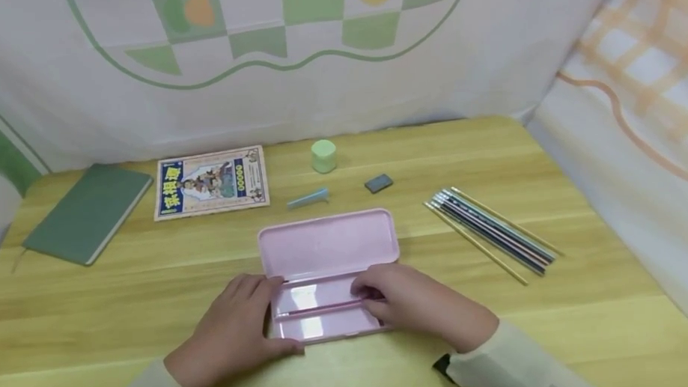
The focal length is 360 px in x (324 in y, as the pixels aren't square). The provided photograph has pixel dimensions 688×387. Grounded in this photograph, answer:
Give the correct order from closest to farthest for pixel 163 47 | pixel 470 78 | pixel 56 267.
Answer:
1. pixel 163 47
2. pixel 56 267
3. pixel 470 78

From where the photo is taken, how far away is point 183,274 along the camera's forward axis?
20.94 inches

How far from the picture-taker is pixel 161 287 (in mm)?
514

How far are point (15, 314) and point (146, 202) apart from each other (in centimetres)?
26.2

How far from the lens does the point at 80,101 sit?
488mm

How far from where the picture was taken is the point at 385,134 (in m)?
0.752

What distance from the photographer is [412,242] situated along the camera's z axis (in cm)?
60.0

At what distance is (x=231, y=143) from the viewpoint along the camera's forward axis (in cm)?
69.0

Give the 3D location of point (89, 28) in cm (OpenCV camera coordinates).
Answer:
(-33.5, -24.4, 41.0)

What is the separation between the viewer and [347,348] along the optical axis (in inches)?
19.60

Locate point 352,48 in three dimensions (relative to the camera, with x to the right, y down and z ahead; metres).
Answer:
(0.014, -0.253, 0.556)

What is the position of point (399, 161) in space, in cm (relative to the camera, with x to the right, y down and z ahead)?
(10.2, -6.9, 70.1)

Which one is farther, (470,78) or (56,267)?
(470,78)

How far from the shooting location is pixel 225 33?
47.6cm

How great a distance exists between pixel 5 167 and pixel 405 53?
2.450 feet

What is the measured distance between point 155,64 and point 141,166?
0.897 ft

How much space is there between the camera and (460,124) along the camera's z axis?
0.775 metres

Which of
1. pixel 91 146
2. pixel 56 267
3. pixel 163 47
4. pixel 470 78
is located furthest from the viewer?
pixel 470 78

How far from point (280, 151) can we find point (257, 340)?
1.333 ft

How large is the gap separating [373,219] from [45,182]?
0.647 m

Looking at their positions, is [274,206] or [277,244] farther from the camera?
[274,206]

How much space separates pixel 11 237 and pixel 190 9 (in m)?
0.541

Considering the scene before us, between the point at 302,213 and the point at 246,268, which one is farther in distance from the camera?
the point at 302,213
